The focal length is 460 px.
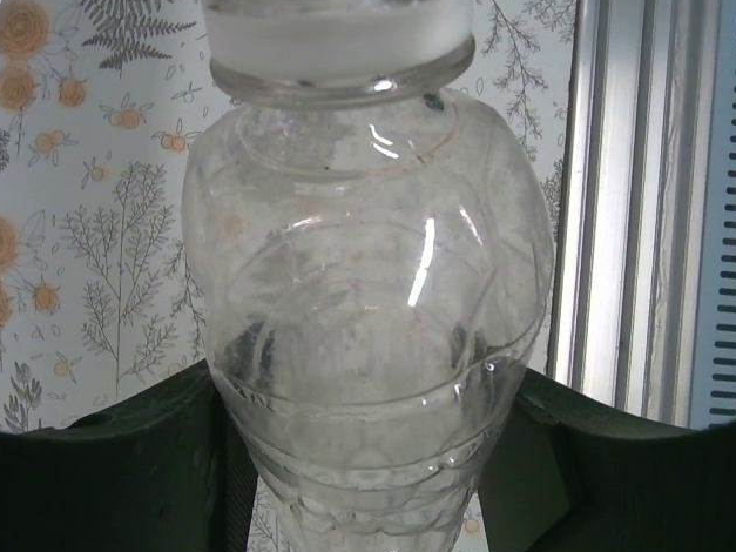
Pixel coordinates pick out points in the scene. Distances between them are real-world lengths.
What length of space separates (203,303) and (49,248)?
0.11m

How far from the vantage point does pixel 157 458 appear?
0.07m

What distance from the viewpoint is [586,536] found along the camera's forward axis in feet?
0.21

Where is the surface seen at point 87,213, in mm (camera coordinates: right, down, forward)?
(-188, -42, 303)

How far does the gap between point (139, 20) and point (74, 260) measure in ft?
0.55

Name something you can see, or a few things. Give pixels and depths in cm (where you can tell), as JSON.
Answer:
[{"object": "clear bottle", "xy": [365, 288]}, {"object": "metal rail", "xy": [623, 206], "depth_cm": 30.1}]

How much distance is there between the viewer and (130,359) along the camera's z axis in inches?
11.86

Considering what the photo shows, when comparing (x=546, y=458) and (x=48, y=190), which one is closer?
(x=546, y=458)

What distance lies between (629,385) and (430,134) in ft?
0.70

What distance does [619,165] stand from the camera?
302 mm

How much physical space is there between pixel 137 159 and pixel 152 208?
0.04 metres

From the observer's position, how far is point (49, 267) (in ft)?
0.99

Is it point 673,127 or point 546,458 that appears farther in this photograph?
point 673,127

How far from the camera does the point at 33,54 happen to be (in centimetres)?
30.4

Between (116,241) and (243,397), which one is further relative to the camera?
(116,241)

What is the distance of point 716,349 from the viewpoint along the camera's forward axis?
299mm

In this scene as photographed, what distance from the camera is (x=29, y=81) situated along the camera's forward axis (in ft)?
1.00

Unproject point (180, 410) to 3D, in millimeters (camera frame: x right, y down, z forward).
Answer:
(-33, 24, 81)
